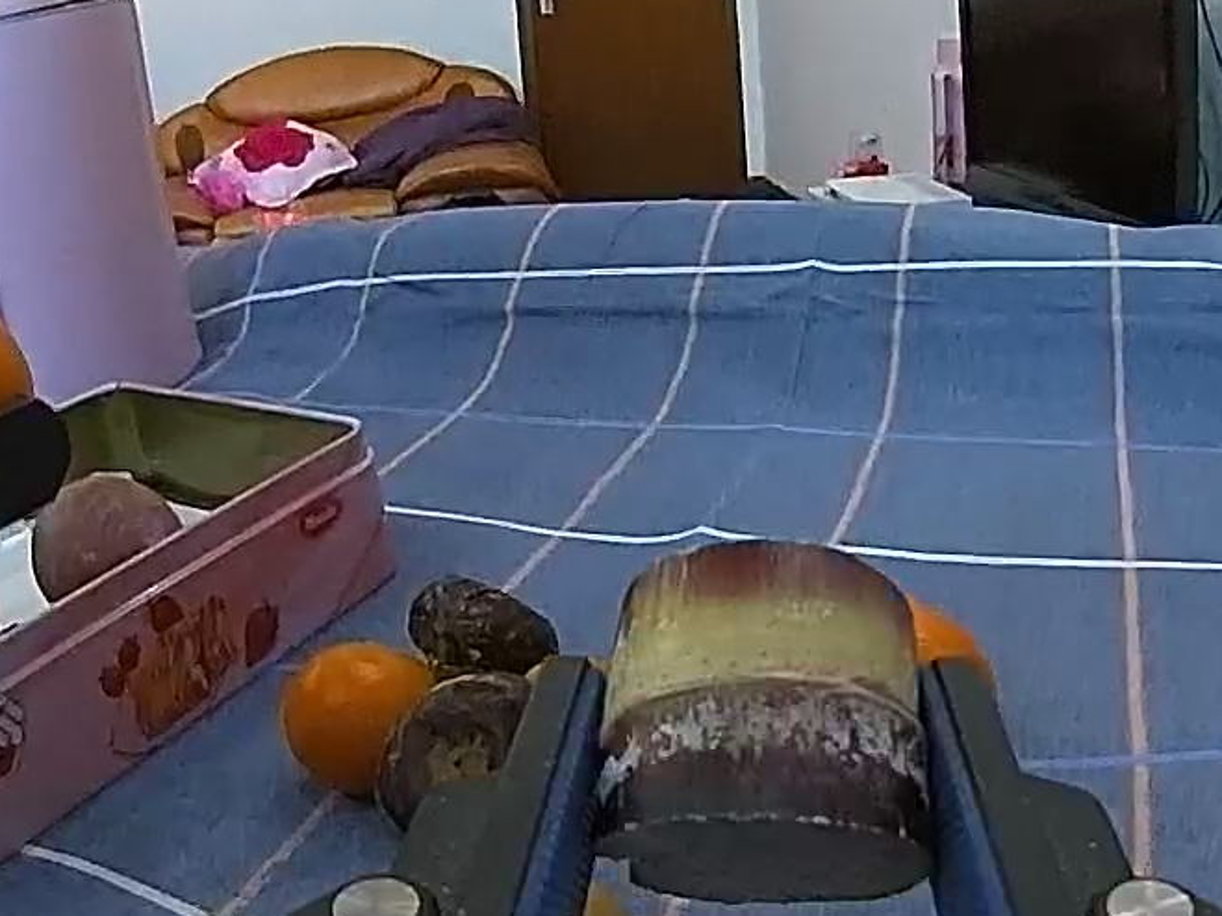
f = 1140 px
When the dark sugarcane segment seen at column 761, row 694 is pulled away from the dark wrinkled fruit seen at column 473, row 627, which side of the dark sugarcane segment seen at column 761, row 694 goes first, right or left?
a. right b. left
a. right
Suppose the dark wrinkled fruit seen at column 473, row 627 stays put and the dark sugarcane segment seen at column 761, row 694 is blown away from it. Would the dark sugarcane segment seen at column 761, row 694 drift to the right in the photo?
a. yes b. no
a. yes
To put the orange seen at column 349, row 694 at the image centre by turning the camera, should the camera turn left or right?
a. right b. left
b. left
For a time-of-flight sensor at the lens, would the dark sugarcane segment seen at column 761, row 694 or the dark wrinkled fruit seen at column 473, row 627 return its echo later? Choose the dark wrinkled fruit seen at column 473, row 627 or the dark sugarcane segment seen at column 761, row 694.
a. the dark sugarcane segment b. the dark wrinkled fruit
b. the dark wrinkled fruit
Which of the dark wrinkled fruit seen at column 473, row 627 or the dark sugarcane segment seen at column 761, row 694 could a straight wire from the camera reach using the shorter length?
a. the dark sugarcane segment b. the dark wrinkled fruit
a. the dark sugarcane segment
